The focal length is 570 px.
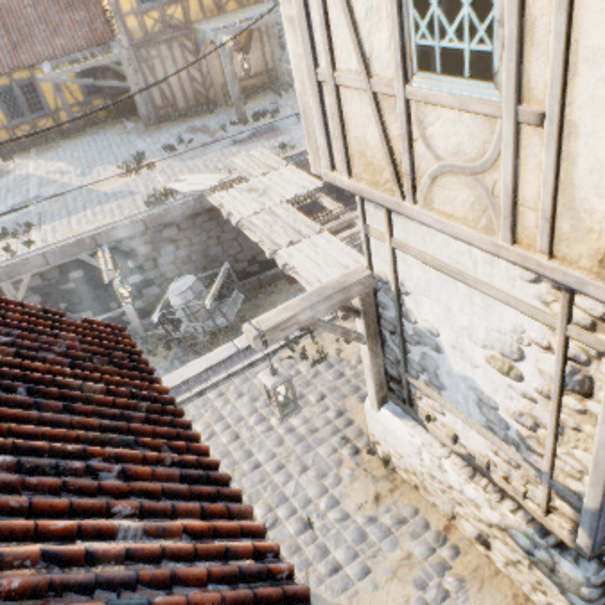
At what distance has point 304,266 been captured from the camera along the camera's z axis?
38.9 ft

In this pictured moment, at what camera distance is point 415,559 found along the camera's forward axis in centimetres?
657

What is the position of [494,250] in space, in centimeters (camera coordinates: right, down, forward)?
(137, -36, 418)

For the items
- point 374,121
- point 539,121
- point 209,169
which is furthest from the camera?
point 209,169

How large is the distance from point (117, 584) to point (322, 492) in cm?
507

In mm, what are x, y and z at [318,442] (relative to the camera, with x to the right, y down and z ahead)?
(231, 2071, 8299)

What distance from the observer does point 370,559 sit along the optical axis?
262 inches

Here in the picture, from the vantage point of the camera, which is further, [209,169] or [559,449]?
[209,169]

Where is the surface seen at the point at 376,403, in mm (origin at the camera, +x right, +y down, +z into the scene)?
(927, 1294, 7234)

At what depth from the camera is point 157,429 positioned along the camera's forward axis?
4426 millimetres

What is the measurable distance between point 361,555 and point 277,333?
119 inches

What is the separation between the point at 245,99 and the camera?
24.0 metres

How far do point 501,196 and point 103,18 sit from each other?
24850mm

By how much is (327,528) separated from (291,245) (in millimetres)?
7127

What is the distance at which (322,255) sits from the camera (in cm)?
1207

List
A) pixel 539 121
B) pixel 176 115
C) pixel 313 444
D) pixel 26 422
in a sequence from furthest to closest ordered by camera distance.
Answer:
pixel 176 115
pixel 313 444
pixel 26 422
pixel 539 121

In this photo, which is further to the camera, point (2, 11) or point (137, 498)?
point (2, 11)

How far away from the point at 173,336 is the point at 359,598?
10779mm

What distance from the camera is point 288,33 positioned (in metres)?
5.32

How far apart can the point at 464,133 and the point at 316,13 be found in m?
1.75

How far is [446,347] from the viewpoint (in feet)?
18.9

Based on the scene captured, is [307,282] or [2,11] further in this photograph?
[2,11]

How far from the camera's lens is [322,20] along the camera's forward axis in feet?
15.6
